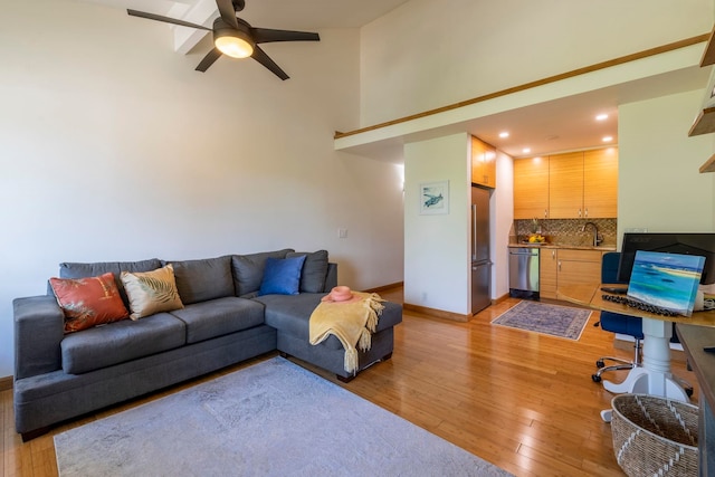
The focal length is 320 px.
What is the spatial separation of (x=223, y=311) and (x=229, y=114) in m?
2.36

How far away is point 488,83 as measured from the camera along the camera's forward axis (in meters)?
4.09

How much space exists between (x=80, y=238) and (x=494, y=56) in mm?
4922

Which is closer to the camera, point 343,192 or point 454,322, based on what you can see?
point 454,322

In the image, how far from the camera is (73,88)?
2773 mm

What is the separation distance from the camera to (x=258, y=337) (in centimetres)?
300

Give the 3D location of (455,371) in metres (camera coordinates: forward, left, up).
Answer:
(2.74, -0.84, -1.14)

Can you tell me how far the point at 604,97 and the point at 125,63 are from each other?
14.6 feet

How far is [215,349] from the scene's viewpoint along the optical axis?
2713mm

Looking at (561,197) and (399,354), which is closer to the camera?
(399,354)

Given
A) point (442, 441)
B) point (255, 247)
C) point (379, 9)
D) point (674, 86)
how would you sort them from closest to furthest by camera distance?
point (442, 441) < point (674, 86) < point (255, 247) < point (379, 9)

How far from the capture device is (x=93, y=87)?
287 centimetres

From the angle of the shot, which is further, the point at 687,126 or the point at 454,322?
the point at 454,322

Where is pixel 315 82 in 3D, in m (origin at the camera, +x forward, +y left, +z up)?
(4.79, 0.63, 2.34)

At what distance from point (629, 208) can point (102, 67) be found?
202 inches

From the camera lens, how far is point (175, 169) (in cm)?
338

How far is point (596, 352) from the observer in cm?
308

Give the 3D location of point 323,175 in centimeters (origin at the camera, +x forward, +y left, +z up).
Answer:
(489, 52, 95)

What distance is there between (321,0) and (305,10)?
0.24m

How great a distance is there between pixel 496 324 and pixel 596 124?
2.61 metres

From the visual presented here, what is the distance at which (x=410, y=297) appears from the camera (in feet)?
15.3

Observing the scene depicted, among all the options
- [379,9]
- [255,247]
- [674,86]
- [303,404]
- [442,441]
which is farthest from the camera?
[379,9]

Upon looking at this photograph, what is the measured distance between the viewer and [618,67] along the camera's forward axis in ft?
8.52
